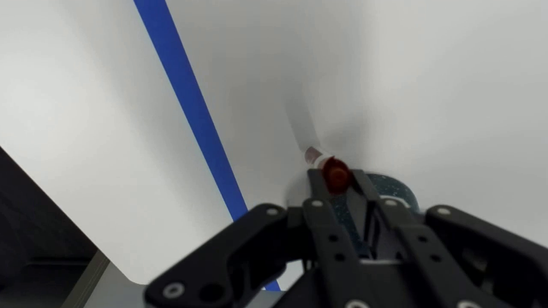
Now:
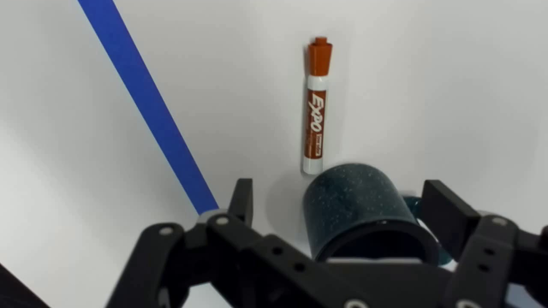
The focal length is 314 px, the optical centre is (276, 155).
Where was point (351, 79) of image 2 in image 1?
[396, 93]
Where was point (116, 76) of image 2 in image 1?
[147, 49]
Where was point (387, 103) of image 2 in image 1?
[430, 124]
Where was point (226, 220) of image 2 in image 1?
on the gripper
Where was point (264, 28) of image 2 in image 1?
[309, 24]
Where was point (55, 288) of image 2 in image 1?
[86, 218]
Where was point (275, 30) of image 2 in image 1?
[321, 28]
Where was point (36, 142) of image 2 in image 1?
[69, 97]
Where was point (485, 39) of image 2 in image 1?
out of view
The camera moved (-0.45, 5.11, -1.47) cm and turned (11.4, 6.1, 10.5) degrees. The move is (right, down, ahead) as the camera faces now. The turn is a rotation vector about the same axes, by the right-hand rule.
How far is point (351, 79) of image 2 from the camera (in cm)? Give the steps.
In image 1: (396, 93)
Lens distortion: small
With the camera's turn undone = (396, 93) rotated by (-11.4, -6.1, -10.5) degrees = (350, 140)
Disparity in y = 140 − 79 = 61 px
Pixels from centre = 140 − 155 = -15 px
Depth = (focal length × move down − pixels from centre × move ahead) / disparity = (314 × 5.11 − (-15) × (-1.47)) / 61 = (1604.54 − 22.05) / 61 = 1582.49 / 61 = 25.9 cm
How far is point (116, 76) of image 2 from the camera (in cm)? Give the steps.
In image 1: (147, 49)
Lens distortion: small
With the camera's turn undone = (147, 49) rotated by (-11.4, -6.1, -10.5) degrees = (100, 139)
Disparity in y = 139 − 76 = 63 px
Pixels from centre = 139 − 155 = -16 px
Depth = (focal length × move down − pixels from centre × move ahead) / disparity = (314 × 5.11 − (-16) × (-1.47)) / 63 = (1604.54 − 23.52) / 63 = 1581.02 / 63 = 25.1 cm
